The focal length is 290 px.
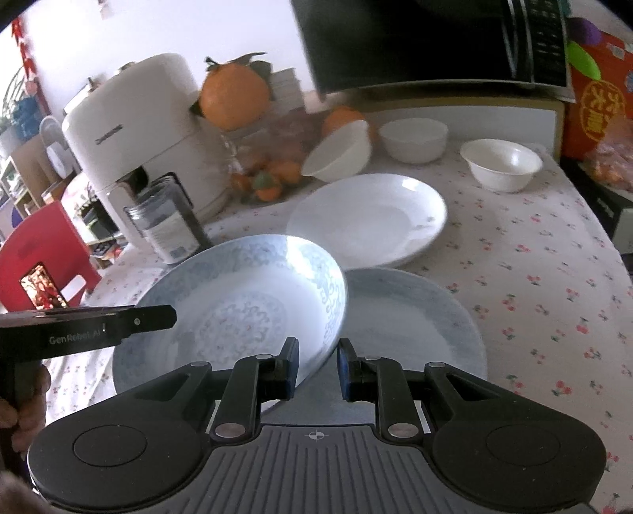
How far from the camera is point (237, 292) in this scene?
210 mm

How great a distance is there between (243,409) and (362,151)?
352 mm

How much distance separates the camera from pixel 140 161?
1.136 ft

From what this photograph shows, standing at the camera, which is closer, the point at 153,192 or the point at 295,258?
the point at 295,258

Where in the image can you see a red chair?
(44,253)

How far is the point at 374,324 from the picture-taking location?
0.792ft

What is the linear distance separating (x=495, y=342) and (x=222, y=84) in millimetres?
407

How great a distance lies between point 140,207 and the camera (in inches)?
11.57

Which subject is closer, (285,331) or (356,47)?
(285,331)

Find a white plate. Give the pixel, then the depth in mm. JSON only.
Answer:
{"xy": [372, 218], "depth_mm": 344}

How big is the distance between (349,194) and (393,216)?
6.4cm

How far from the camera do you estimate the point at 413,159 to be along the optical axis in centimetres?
40.2

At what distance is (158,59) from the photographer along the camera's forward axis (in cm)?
30.1

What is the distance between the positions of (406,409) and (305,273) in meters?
0.14

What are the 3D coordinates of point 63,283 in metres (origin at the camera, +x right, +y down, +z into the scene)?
(-0.561, 0.020, 0.474)

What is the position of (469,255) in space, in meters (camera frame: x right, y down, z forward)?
(0.149, -0.019, 0.265)

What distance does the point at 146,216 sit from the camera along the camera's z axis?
302 mm

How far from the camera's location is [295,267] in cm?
20.2

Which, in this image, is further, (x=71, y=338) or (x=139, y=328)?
(x=139, y=328)
